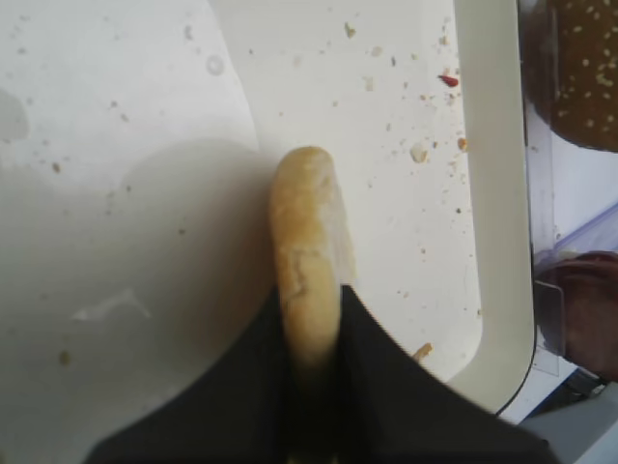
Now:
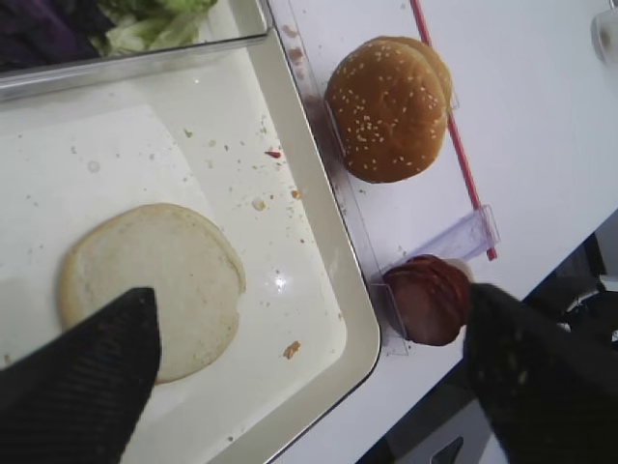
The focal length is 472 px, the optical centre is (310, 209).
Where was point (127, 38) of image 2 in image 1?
out of view
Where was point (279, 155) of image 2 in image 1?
[455, 82]
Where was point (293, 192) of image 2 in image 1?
[460, 141]
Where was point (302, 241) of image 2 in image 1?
[458, 211]
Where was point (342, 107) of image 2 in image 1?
[582, 25]
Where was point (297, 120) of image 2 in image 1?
[502, 33]
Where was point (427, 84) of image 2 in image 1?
out of view
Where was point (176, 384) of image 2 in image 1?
hidden
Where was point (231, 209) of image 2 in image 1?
[384, 157]
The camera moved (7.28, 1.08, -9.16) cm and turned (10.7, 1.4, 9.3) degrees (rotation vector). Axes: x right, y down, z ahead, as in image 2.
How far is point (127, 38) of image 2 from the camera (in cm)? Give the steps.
Match in image 1: out of view, so can't triangulate
Estimated depth ≈ 25.2 cm
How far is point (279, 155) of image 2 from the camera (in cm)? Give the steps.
Match in image 1: (455, 82)
Lens distortion: small
With the camera's turn undone = (455, 82) rotated by (-10.7, -1.4, -9.3) degrees = (423, 153)
Parallax in x = 423 - 279 = 144 px
Pixels from centre = 423 - 310 = 113 px
Depth = (focal length · move right - pixels from centre · move ahead) / parallax = (472 · 7.28 - 113 · (-9.16)) / 144 = (3436.16 - (-1035.08)) / 144 = 4471.24 / 144 = 31.1 cm
